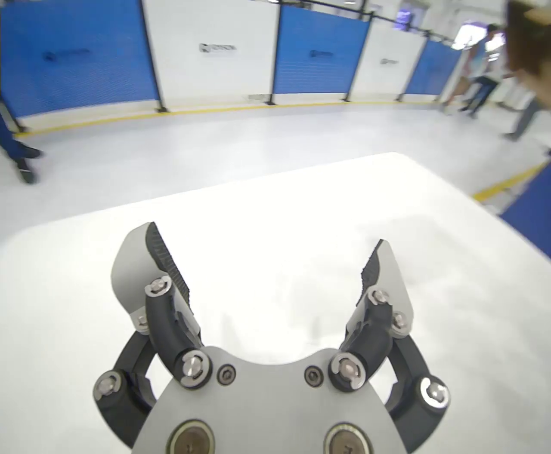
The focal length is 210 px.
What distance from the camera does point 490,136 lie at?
298.9 centimetres

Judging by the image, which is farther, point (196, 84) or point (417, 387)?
point (196, 84)

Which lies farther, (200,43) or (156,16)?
(200,43)

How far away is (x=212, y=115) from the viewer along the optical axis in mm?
2515

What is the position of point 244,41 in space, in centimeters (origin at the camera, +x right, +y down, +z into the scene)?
(-28.2, -225.5, 231.9)

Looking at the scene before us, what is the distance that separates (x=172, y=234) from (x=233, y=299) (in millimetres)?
157

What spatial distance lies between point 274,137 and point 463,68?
168.54 inches

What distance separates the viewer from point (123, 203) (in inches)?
54.70

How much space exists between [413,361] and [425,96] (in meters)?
5.550

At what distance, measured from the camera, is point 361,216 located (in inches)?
16.87

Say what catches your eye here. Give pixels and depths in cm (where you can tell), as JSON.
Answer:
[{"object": "carton", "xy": [531, 44]}, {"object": "bare tabletop", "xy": [301, 207], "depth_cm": 42.6}]

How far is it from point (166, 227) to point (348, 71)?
3.939 metres

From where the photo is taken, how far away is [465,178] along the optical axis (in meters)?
2.021

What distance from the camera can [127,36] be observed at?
1.812 m

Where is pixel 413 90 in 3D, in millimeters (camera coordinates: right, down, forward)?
(2728, -2668, 3670)

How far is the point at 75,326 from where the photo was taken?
0.778 feet

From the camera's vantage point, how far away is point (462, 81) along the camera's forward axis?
353.0 centimetres

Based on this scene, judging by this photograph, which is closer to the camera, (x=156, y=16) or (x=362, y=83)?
(x=156, y=16)
